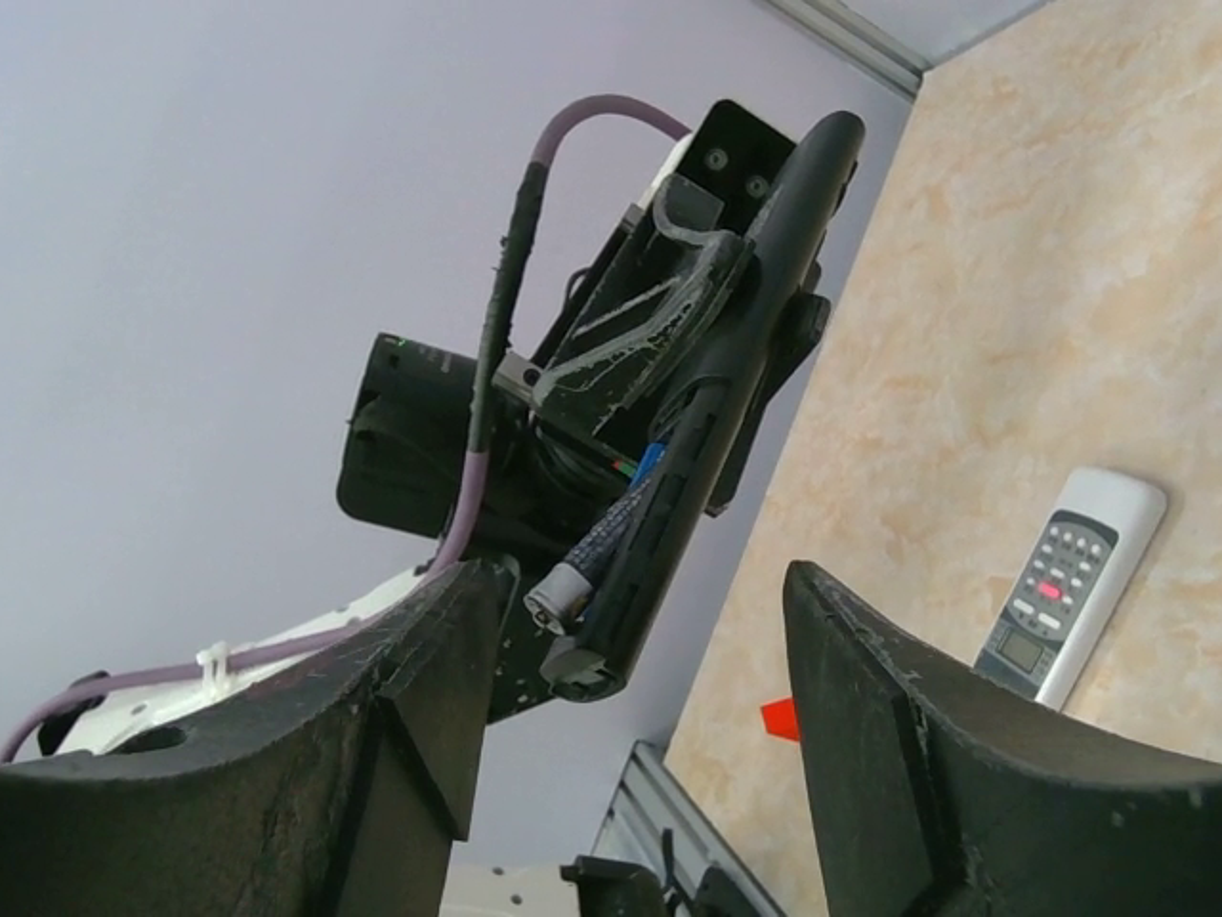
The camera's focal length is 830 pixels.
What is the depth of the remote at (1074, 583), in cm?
40.2
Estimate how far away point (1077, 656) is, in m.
0.400
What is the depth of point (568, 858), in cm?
80.3
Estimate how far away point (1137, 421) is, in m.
0.430
